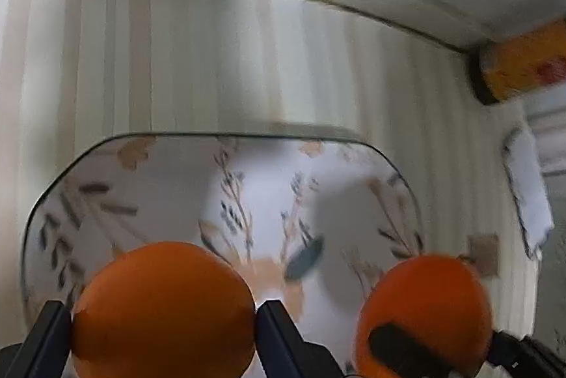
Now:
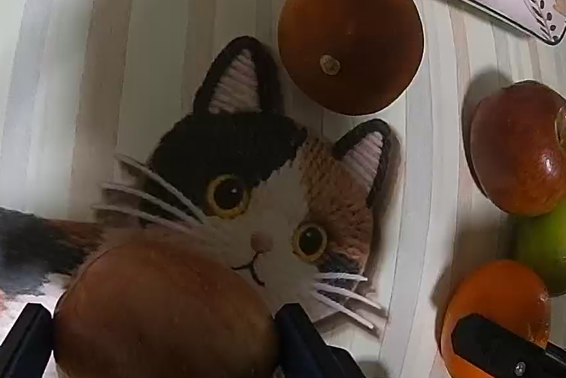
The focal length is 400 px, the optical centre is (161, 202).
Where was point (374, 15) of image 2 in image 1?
out of view
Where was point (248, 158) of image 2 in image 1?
out of view
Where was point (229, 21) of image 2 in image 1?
out of view
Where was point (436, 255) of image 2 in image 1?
out of view
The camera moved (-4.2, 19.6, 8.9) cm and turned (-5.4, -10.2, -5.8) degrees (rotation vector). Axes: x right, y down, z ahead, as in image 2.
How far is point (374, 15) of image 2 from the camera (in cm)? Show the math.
Match in image 1: out of view, so can't triangulate
Estimated depth ≈ 10.3 cm
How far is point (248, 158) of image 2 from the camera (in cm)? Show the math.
Match in image 1: out of view, so can't triangulate
Estimated depth ≈ 14.8 cm
